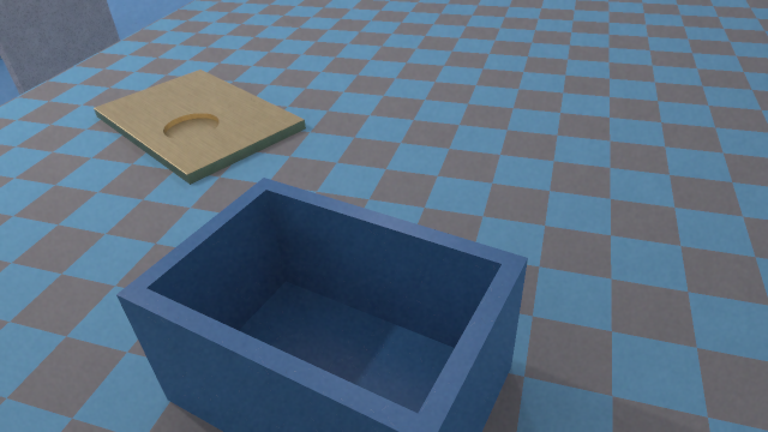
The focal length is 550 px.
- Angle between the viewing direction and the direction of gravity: 52°
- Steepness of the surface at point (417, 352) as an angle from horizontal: 0°
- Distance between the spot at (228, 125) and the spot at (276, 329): 23.4 cm
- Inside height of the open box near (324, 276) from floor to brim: 6.3 cm
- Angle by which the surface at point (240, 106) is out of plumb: 90°
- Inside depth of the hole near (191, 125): 0.5 cm
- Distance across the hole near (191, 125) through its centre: 4.6 cm
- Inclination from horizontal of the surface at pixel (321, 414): 90°
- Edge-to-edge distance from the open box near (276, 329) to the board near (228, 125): 13.4 cm
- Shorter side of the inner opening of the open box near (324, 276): 7.6 cm
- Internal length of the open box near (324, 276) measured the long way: 12.2 cm
